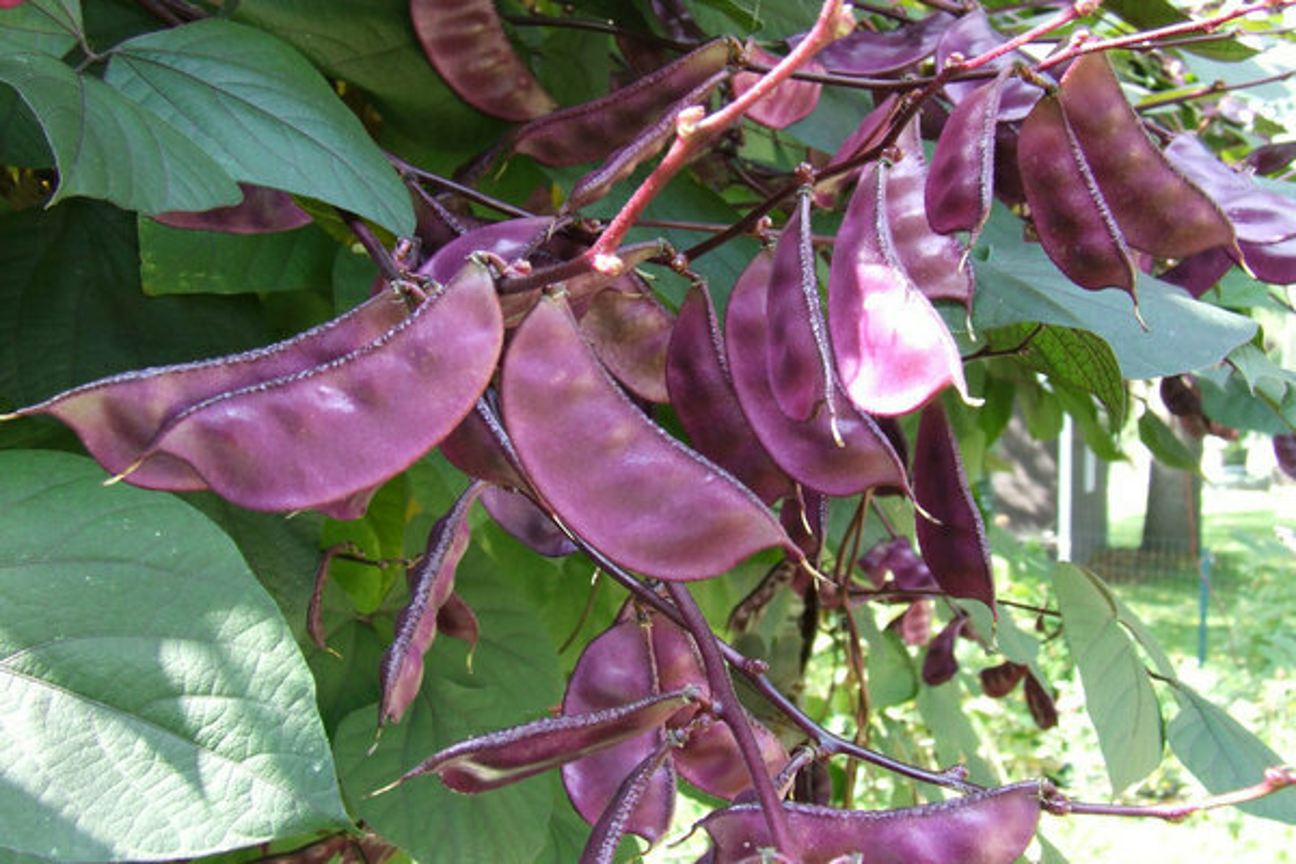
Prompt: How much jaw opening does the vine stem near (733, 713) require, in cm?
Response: Somewhere near 0.5 centimetres.

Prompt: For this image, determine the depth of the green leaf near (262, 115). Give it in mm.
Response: That's 437 millimetres.

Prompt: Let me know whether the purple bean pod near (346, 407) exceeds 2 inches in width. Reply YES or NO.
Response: NO

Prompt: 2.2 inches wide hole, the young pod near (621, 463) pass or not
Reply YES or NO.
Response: YES

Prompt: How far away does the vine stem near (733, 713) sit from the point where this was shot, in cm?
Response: That's 38.5 centimetres.

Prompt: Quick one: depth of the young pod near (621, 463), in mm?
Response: Around 369 millimetres.

